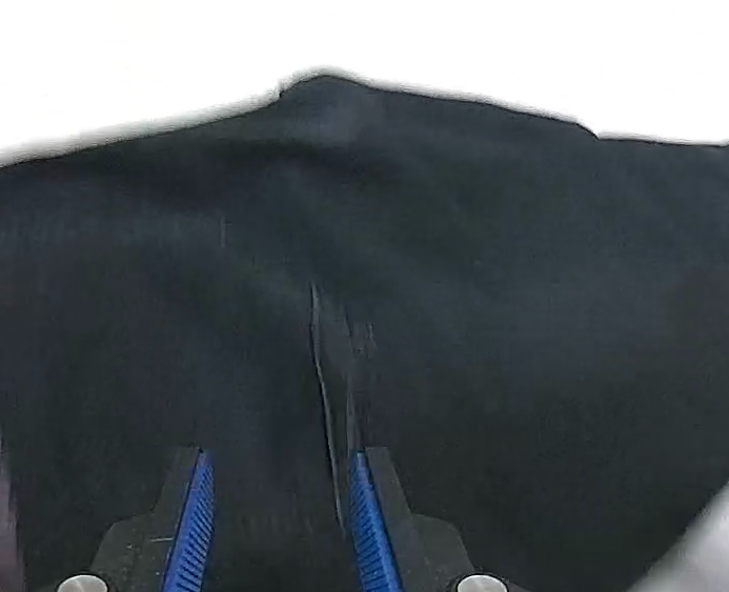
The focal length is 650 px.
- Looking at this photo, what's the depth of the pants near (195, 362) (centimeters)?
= 21.0
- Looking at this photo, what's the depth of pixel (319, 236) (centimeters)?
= 26.3
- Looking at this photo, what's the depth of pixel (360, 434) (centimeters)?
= 22.0
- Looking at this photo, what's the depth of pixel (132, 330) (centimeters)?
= 20.6
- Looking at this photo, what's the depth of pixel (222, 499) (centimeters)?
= 18.7
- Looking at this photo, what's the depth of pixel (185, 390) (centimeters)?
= 20.2
